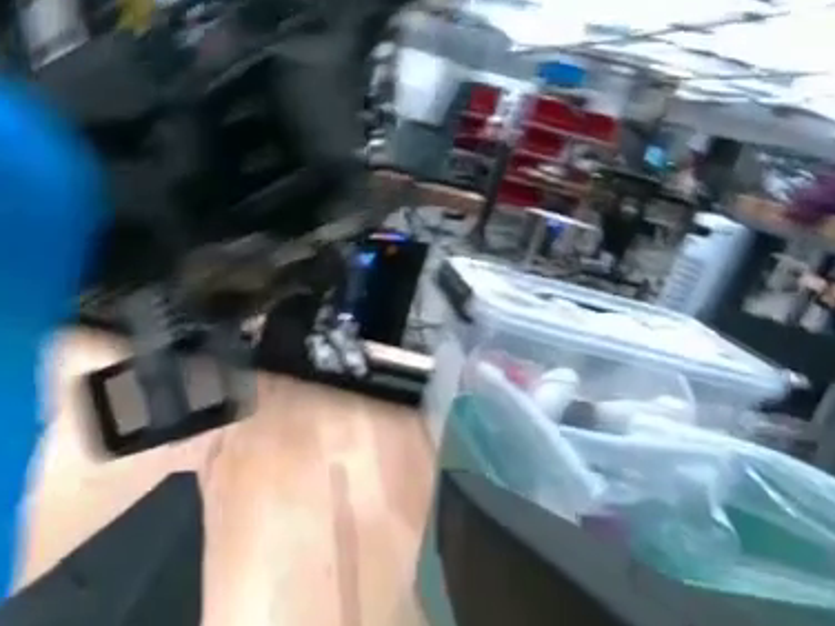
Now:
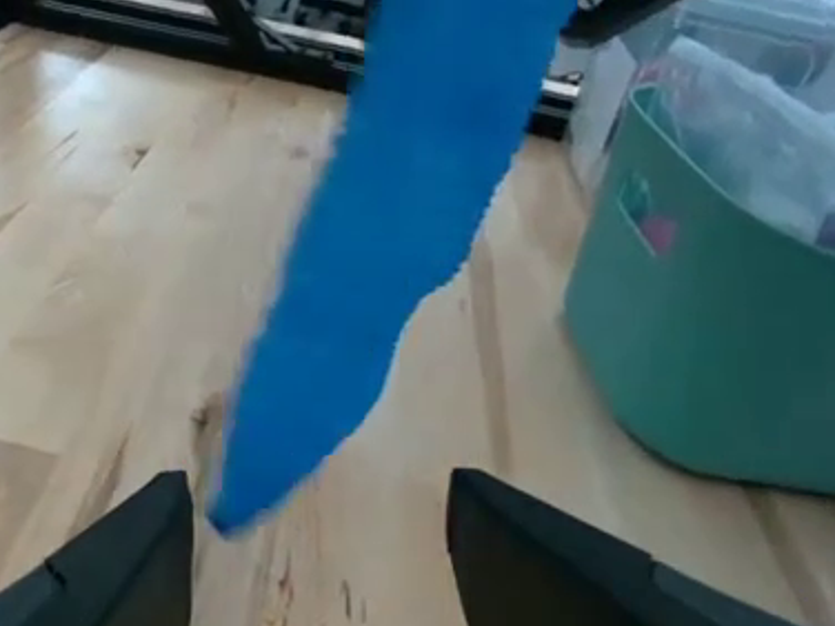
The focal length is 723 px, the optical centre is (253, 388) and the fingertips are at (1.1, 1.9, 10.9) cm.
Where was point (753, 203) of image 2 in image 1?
[540, 499]
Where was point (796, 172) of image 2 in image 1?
[562, 482]
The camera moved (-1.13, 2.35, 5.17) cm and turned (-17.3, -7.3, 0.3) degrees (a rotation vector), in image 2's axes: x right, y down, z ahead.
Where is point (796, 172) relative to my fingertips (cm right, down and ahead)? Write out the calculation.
In image 1: (562, 482)
Lens distortion: small
Without the rotation = (562, 482) rotated by (17.3, 7.3, -0.3) degrees = (681, 259)
Parallax in x = 681 - 796 = -115 px
Pixels from centre = 681 - 253 = 428 px
Depth = (focal length · move right - pixels from centre · move ahead) / parallax = (723 · (-1.13) - 428 · 5.17) / (-115) = (-816.99 - 2212.76) / (-115) = -3029.75 / (-115) = 26.3 cm
Right of the camera ≈ 20.0 cm
Down from the camera ≈ -8.0 cm
From the fingertips = (right, down, depth) - fingertips = (20.0, -8.0, 26.3) - (1.1, 1.9, 10.9) = (18.9, -9.9, 15.4) cm
Is that point where the fingertips would close? no
